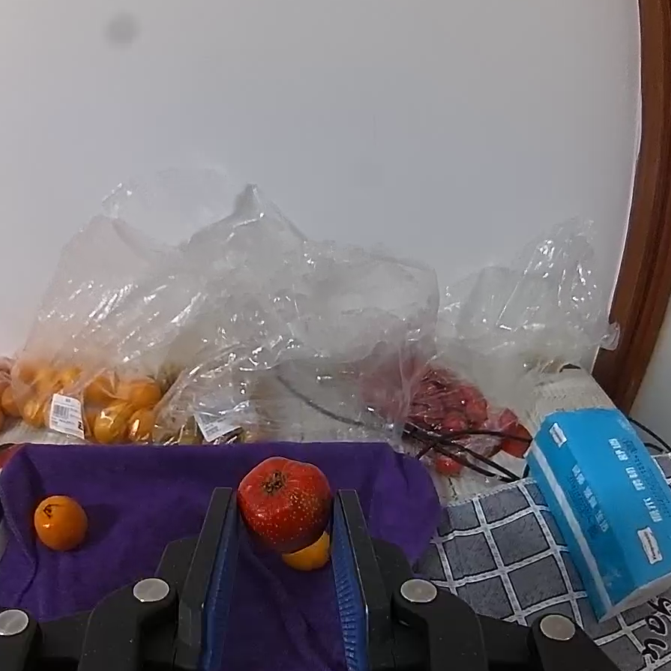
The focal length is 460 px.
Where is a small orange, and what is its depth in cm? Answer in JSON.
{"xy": [61, 522], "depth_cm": 30.4}
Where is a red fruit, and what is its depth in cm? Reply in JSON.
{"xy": [283, 504], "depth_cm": 11.0}
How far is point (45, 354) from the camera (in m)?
0.417
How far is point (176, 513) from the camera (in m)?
0.346
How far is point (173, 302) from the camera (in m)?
0.405
